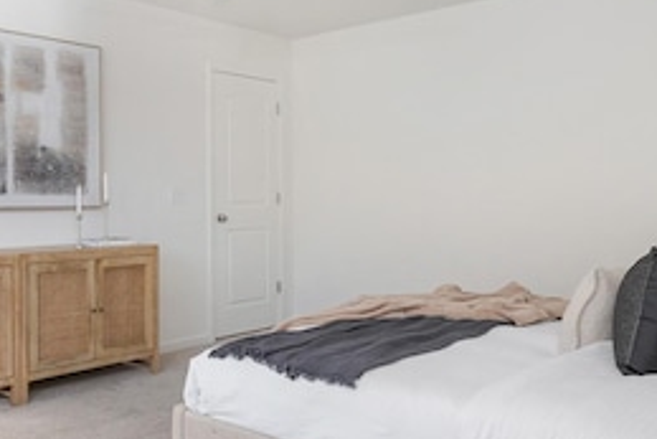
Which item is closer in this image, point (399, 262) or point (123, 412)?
point (123, 412)

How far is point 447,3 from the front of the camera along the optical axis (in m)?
5.21

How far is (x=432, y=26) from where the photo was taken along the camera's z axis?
17.6 feet

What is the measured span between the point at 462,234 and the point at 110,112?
2674mm

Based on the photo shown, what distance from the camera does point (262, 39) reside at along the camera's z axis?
5794mm

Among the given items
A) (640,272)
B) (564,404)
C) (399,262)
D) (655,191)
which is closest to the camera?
(564,404)

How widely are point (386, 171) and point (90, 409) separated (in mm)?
2999

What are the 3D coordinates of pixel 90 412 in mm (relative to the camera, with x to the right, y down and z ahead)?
(-1311, 1057, 3587)

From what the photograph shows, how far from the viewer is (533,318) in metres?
3.41

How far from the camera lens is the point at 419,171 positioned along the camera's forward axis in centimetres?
546

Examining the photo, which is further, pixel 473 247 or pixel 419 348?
pixel 473 247

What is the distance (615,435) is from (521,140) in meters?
3.37

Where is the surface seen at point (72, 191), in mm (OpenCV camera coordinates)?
(-1706, -185, 4340)

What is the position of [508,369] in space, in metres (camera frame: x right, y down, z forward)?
(0.59, 0.51, 2.52)

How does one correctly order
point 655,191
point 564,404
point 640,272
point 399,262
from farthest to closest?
point 399,262
point 655,191
point 640,272
point 564,404

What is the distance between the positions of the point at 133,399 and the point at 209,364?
1.42m

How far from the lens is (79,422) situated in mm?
3421

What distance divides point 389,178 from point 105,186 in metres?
2.23

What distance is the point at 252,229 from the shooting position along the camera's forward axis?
576 centimetres

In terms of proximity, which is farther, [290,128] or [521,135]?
[290,128]

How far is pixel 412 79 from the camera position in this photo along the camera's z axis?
547cm

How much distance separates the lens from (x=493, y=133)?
516cm

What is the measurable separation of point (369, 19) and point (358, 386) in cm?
384
